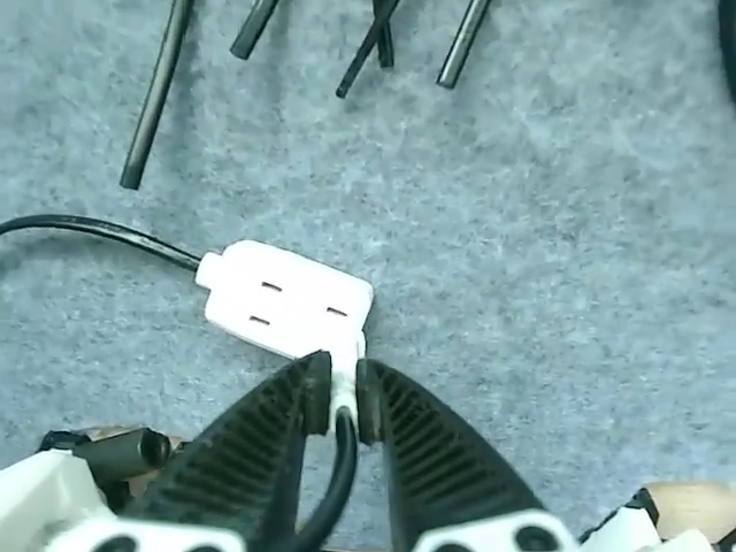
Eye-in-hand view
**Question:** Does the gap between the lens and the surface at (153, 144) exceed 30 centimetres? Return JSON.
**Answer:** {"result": false}

